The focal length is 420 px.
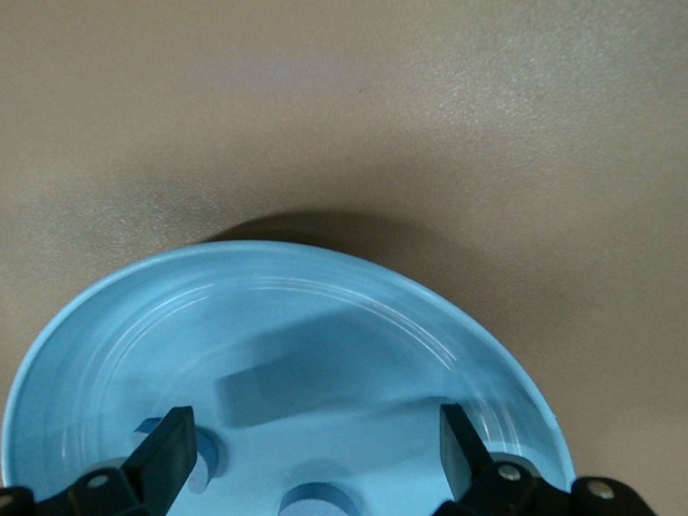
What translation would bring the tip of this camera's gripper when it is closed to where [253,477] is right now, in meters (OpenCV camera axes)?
(-0.026, 0.027, 0.000)

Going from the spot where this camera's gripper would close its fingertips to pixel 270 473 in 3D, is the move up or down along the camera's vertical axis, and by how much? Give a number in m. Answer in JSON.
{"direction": "down", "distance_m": 0.025}

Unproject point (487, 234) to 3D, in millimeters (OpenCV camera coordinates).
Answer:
(47, -8, 137)

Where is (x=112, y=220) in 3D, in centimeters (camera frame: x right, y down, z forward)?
(-8.5, -1.4, 15.0)

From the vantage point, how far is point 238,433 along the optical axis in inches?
6.32

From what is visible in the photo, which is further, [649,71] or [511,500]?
[649,71]

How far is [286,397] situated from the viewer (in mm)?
155

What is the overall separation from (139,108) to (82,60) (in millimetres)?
24

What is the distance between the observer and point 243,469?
16.4 centimetres

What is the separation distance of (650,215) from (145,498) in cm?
17.1

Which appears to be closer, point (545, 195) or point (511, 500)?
point (511, 500)

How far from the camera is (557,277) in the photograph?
138mm

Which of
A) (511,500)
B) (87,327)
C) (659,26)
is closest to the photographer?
(511,500)

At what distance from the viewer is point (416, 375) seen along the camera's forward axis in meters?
0.147

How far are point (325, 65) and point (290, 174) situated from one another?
3.6 centimetres

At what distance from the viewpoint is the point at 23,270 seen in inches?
6.26

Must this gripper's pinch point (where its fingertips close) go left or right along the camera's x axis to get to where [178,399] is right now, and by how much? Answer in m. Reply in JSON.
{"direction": "left", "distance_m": 0.053}

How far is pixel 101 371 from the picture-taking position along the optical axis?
0.508 feet

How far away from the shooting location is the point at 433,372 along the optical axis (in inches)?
5.73

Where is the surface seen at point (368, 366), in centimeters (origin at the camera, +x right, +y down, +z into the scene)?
(0.8, 3.8, 14.8)

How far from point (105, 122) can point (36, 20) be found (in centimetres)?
3.7

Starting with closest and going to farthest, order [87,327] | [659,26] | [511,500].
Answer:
[511,500] → [659,26] → [87,327]

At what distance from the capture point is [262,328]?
0.485 ft

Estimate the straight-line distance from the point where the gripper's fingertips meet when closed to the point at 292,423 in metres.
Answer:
0.012

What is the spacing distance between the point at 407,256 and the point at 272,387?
2.75 inches

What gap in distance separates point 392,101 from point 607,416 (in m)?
0.133

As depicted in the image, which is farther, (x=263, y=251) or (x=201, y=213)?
(x=201, y=213)
